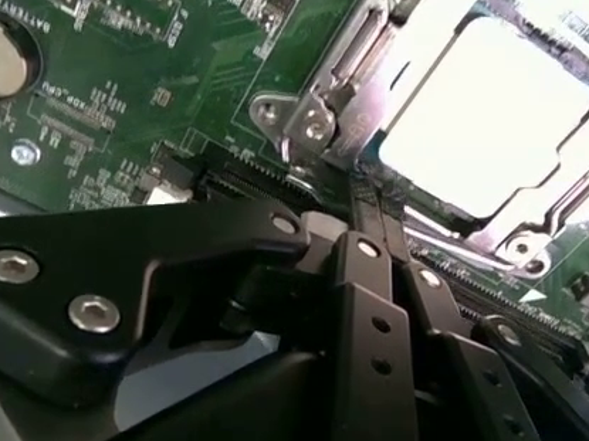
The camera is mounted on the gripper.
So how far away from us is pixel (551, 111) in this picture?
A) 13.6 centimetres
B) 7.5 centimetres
A

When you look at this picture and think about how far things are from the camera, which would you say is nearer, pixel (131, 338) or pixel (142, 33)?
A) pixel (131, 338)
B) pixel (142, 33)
A

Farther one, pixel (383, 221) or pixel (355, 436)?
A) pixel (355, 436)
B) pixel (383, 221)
B

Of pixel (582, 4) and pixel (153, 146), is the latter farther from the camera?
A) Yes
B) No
A

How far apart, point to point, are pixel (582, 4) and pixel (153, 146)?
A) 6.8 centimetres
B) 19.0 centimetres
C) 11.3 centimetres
C

